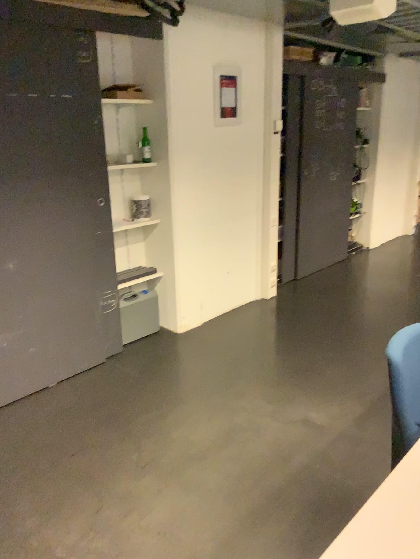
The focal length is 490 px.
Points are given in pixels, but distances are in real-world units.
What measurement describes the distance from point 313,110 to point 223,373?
2.77m

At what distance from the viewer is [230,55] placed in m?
3.55

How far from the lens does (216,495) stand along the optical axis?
207 cm

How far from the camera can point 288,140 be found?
4383 millimetres

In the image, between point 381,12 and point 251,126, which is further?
point 251,126

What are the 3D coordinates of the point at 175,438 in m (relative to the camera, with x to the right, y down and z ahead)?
(-0.17, 0.79, 2.45)

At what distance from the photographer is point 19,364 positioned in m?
2.78

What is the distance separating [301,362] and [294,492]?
120 centimetres

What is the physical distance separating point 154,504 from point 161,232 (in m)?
2.03

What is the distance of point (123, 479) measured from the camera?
85.4 inches

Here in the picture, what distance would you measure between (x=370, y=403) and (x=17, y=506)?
183cm

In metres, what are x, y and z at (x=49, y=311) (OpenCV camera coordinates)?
(-0.94, 0.19, 2.86)

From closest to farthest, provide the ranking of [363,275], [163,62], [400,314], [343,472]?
[343,472] → [163,62] → [400,314] → [363,275]

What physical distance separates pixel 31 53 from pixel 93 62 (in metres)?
0.43

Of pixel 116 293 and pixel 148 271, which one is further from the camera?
pixel 148 271

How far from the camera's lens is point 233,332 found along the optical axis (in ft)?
12.0

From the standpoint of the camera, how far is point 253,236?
4.18 metres

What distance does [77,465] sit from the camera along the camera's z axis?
7.42ft

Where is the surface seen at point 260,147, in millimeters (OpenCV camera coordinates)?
(413, -1084, 3971)

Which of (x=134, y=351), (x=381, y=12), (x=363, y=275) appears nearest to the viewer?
(x=381, y=12)

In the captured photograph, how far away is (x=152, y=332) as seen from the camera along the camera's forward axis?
369cm

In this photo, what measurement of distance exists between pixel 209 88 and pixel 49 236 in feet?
5.29
